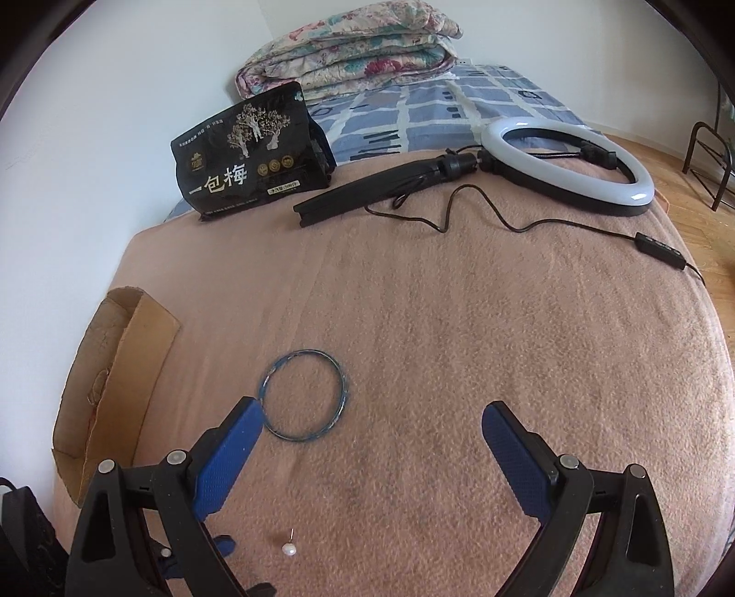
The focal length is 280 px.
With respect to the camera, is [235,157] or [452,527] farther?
[235,157]

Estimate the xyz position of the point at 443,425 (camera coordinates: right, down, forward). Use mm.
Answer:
(45, 64, 156)

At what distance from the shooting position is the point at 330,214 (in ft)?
0.952

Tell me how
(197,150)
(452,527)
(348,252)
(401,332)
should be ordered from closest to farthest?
(452,527), (401,332), (348,252), (197,150)

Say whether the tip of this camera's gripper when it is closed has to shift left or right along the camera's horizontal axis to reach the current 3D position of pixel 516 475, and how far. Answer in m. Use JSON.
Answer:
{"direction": "right", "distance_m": 0.048}

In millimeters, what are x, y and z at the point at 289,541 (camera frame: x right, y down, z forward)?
(-52, 144, 135)

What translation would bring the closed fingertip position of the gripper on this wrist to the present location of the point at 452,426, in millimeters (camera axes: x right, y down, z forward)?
(48, 27, 25)

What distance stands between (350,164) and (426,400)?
32.9 cm

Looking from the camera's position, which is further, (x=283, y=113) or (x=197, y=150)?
(x=197, y=150)

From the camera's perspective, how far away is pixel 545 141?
30.6 cm

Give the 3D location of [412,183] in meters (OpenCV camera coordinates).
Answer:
(0.046, -0.144, 0.273)

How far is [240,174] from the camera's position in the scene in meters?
0.323

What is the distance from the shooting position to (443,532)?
121mm

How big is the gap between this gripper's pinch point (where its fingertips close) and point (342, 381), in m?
0.063

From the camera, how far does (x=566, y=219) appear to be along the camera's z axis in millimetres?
214

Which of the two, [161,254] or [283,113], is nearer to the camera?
[283,113]

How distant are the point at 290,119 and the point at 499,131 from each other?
272 millimetres

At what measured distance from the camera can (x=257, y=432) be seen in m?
0.104

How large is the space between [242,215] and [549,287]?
1.277ft

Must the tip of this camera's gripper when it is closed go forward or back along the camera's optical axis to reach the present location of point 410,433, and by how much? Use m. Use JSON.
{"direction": "forward", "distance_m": 0.030}

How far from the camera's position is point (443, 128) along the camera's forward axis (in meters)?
0.396

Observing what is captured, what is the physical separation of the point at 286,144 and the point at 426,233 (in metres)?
0.212

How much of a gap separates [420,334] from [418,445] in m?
0.076

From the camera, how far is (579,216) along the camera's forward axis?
0.212 meters

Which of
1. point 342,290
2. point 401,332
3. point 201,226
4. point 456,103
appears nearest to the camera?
point 401,332

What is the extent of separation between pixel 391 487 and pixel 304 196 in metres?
0.339

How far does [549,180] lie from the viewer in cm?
21.7
